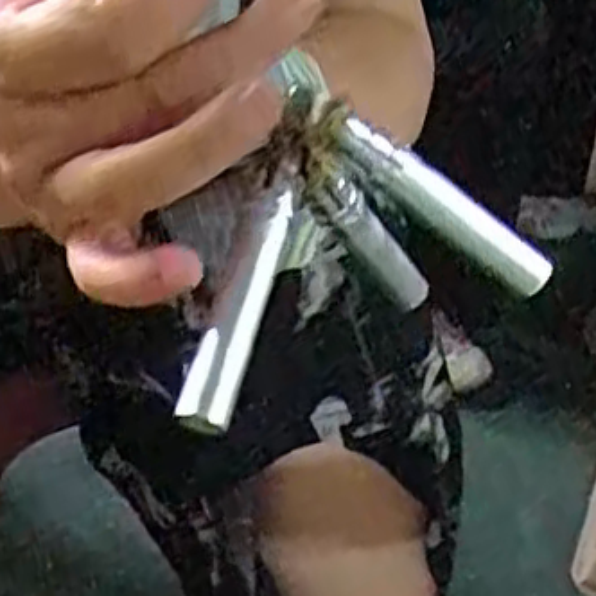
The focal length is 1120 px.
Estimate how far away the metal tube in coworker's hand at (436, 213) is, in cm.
32.4
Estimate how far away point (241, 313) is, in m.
0.297
